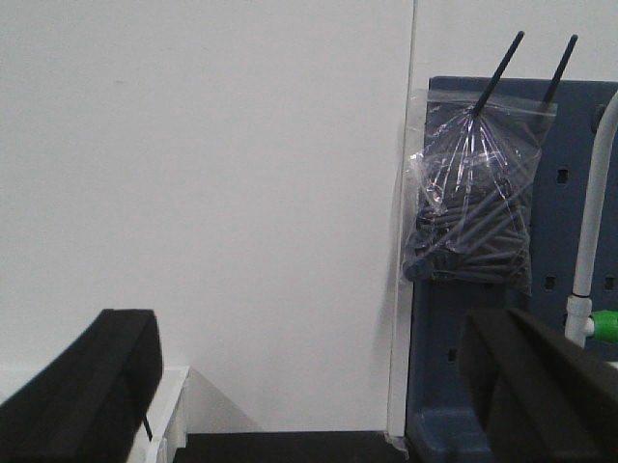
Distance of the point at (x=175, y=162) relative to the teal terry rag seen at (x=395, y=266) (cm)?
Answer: Not in frame.
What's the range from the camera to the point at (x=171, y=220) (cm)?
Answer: 69.6
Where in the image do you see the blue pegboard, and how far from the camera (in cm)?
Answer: (x=549, y=249), 70.5 centimetres
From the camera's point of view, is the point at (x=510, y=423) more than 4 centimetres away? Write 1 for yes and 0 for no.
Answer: 1
